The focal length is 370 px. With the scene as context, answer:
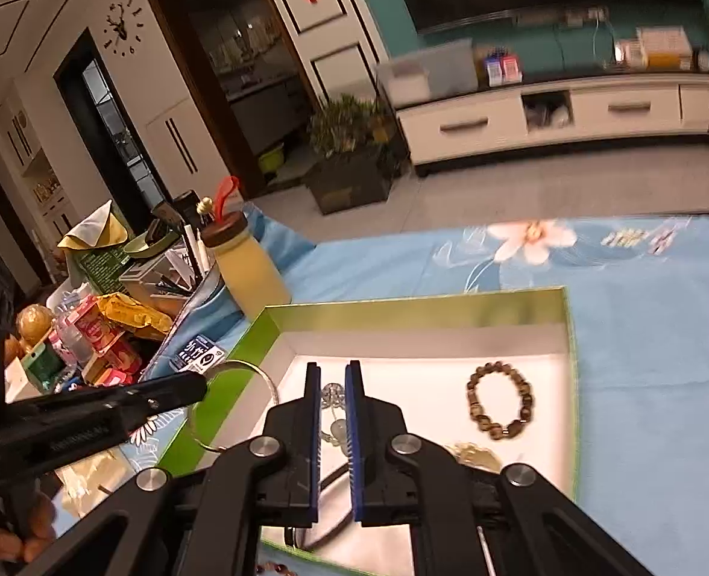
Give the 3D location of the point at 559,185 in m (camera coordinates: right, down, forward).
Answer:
(0.863, -0.418, 1.341)

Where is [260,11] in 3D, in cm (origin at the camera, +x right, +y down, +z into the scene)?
(-97.3, -296.0, 307.3)

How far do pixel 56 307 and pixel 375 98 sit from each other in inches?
72.62

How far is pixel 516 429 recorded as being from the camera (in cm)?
23.6

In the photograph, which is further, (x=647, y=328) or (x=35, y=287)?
(x=35, y=287)

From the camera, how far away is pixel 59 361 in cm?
58.3

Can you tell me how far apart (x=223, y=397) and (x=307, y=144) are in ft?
11.558

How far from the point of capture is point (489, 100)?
4.711ft

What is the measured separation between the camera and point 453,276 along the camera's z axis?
16.25 inches

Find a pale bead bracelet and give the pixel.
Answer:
(335, 411)

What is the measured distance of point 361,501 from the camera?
68 mm

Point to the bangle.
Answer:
(257, 375)

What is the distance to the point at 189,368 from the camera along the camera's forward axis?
15.44 inches

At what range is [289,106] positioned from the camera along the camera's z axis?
3419 millimetres

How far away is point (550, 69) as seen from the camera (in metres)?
1.473

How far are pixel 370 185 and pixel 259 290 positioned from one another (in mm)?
1407

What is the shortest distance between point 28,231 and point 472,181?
5117 mm

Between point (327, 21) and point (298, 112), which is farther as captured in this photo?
point (298, 112)

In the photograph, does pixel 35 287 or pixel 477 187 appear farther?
pixel 35 287
